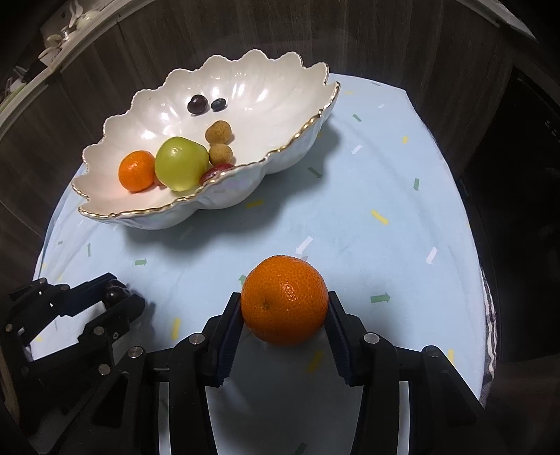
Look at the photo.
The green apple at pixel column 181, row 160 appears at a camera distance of 14.8cm.
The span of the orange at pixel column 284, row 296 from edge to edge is 4.3cm.
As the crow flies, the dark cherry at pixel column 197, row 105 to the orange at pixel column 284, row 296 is 27.8cm.
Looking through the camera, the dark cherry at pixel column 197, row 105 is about 23.4cm away.
